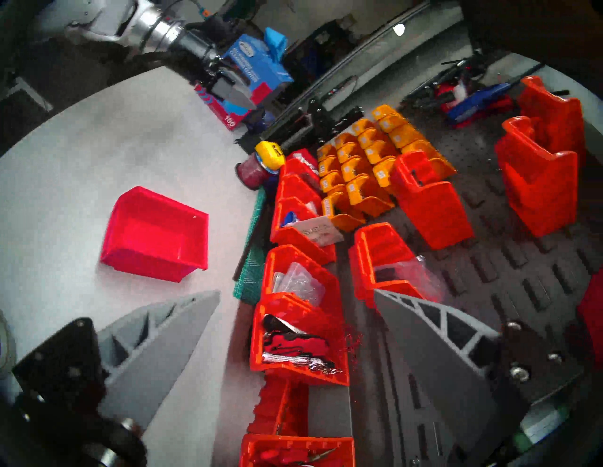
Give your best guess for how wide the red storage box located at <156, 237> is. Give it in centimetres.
Probably around 14.9 centimetres.

